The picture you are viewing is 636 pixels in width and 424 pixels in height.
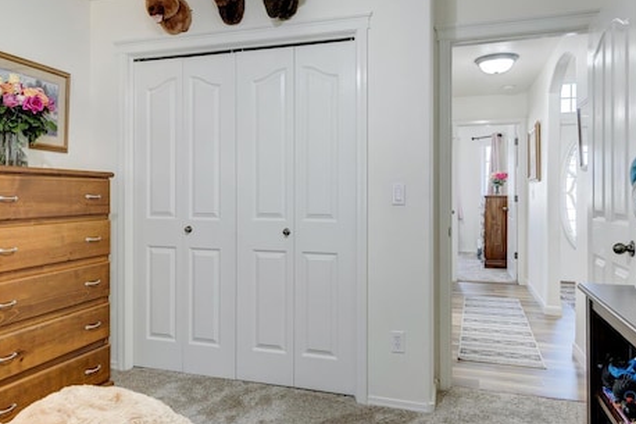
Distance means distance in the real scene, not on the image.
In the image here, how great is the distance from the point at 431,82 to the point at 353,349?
1530mm

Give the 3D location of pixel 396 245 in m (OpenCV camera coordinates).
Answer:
(0.42, 0.18, 2.51)

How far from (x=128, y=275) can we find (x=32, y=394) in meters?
1.00

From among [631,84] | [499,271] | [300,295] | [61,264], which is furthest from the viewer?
[499,271]

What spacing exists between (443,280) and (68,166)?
246 cm

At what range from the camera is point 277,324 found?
110 inches

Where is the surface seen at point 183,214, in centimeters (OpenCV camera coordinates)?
(-86, 2, 295)

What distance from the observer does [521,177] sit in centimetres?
618

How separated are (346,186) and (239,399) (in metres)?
1.33

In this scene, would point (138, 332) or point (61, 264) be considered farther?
point (138, 332)

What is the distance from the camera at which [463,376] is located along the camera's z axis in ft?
9.90

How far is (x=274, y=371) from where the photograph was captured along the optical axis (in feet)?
9.19

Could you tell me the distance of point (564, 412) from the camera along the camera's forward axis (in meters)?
2.51

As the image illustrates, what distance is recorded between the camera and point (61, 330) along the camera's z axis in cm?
230

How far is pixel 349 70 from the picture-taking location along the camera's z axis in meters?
2.59

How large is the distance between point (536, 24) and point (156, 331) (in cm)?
298

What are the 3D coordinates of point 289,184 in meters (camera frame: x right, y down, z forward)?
(-0.17, -0.17, 2.73)

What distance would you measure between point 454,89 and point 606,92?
12.4 feet

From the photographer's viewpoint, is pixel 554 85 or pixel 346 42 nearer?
pixel 346 42

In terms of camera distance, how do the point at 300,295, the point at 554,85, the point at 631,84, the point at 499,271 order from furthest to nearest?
the point at 499,271
the point at 554,85
the point at 300,295
the point at 631,84

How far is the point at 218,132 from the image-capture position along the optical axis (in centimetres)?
285

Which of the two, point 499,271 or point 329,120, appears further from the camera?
point 499,271

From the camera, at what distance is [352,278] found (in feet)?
8.62
